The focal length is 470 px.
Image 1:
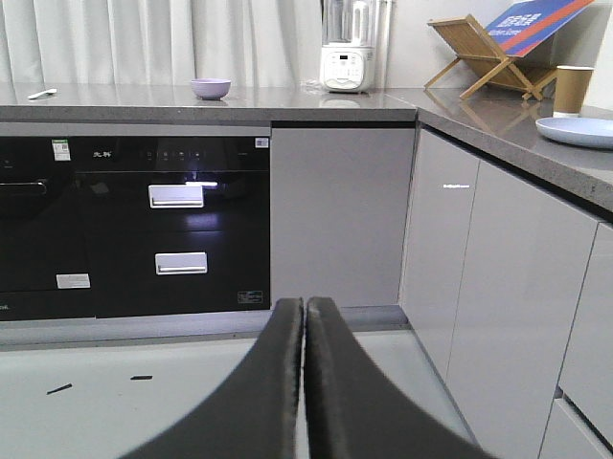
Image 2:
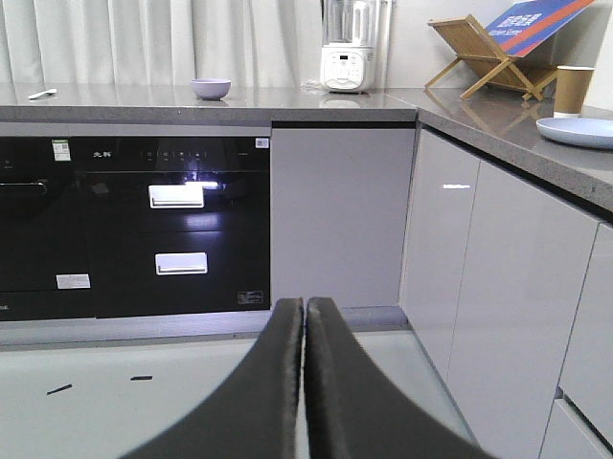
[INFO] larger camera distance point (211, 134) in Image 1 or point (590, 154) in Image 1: point (211, 134) in Image 1
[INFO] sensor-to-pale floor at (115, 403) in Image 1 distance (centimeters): 139
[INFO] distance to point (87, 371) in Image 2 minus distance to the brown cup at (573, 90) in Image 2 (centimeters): 27
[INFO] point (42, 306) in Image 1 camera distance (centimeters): 158
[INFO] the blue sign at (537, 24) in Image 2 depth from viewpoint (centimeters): 160
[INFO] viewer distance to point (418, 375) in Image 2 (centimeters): 152
